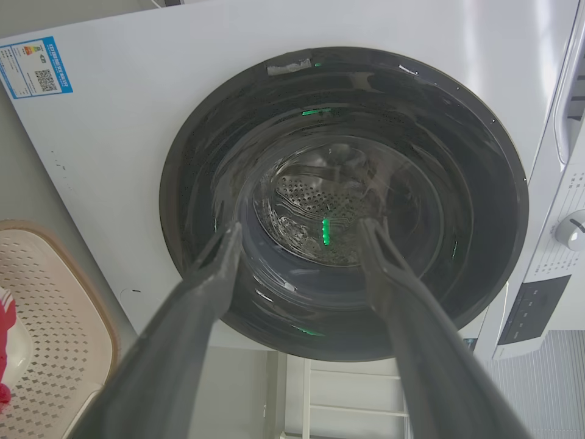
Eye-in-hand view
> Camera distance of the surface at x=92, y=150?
Estimated at 47.0 centimeters.
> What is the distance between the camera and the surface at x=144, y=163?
Depth: 46.2 centimeters.
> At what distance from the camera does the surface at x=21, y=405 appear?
44.5 centimeters, roughly.
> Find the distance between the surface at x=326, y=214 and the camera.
50.5 centimeters.
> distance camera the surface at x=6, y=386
Roughly 44.1 centimeters from the viewpoint.
